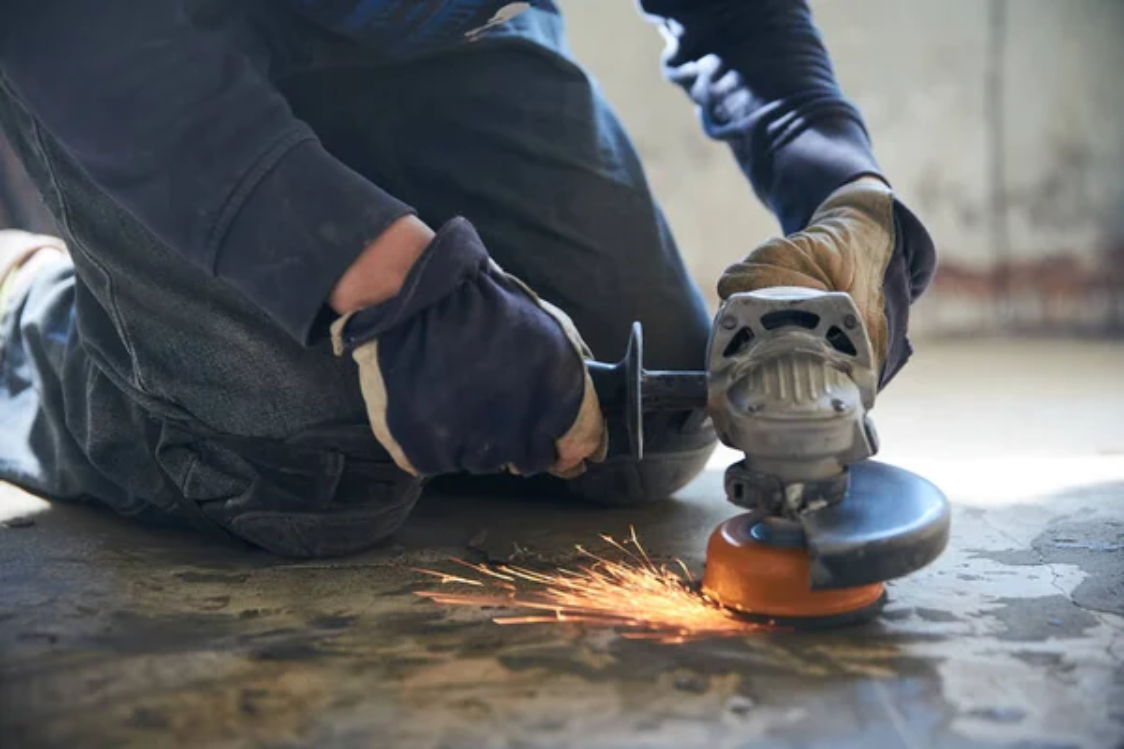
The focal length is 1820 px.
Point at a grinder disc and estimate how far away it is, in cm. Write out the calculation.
Location: (778, 577)
Opposite edges: (707, 545), (870, 616)
Apparent size = √((870 − 707)² + (616 − 545)²) = 178 px
Physical size ≈ 10.1 cm
Depth = focal length × physical size / apparent size = 1820 × 10.1 / 178 = 103.3 cm
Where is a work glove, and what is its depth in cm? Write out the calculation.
Location: (473, 369)
Opposite edges: (384, 302), (596, 461)
Apparent size = √((596 − 384)² + (461 − 302)²) = 265 px
Physical size ≈ 14.7 cm
Depth = focal length × physical size / apparent size = 1820 × 14.7 / 265 = 101.0 cm
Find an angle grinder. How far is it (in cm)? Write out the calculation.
Location: (789, 459)
Opposite edges: (718, 313), (875, 613)
Apparent size = √((875 − 718)² + (613 − 313)²) = 339 px
Physical size ≈ 19.0 cm
Depth = focal length × physical size / apparent size = 1820 × 19.0 / 339 = 102.0 cm
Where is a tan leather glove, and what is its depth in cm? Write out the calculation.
Location: (830, 255)
Opposite edges: (718, 291), (894, 236)
Apparent size = √((894 − 718)² + (291 − 236)²) = 184 px
Physical size ≈ 11.9 cm
Depth = focal length × physical size / apparent size = 1820 × 11.9 / 184 = 117.7 cm
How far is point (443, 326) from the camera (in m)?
0.999
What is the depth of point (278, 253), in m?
1.007
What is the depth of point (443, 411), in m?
1.006
